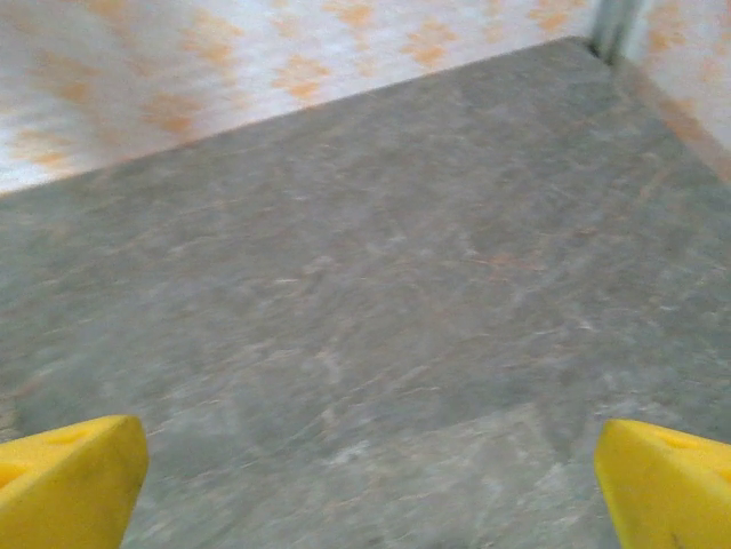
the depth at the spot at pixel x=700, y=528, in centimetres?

The distance from the camera to the spot at pixel x=700, y=528 is 6.6 cm.

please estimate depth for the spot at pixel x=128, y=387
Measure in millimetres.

The spot at pixel x=128, y=387 has a depth from the camera of 340 mm.

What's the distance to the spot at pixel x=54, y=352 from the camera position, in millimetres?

Relative to the camera, the spot at pixel x=54, y=352 sits at a depth of 367 mm.

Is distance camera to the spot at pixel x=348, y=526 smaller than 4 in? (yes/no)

No.

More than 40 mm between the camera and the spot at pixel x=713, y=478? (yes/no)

Yes.

